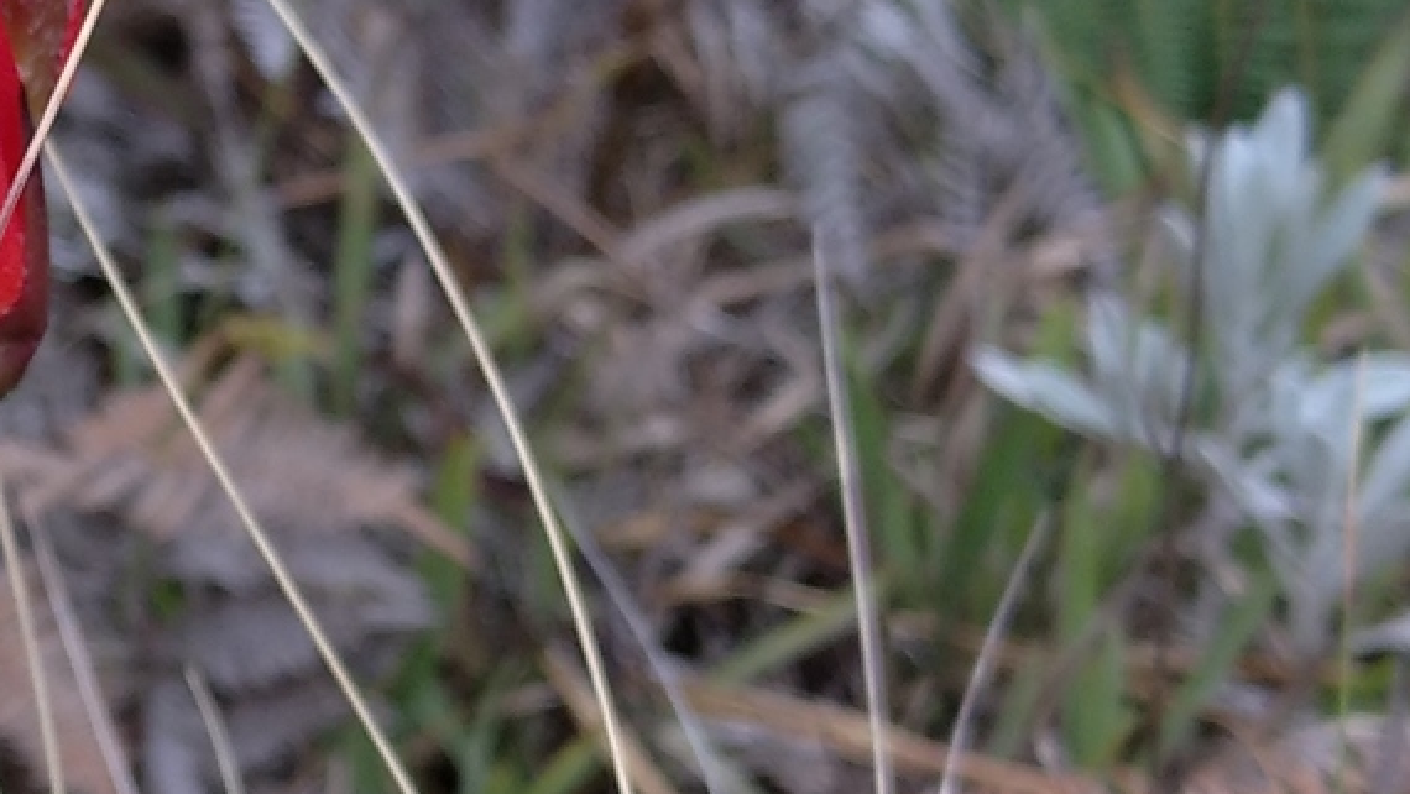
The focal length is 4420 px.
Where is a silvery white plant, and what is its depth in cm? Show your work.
Location: (1262, 374)
Endpoints: (1191, 129), (1337, 622)
Size in pixels = √((1337 - 1191)² + (622 - 129)²) = 514 px
Actual size ≈ 6.5 cm
Depth = focal length × actual size / size in pixels = 4420 × 6.5 / 514 = 55.9 cm
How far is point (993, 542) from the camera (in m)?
0.58
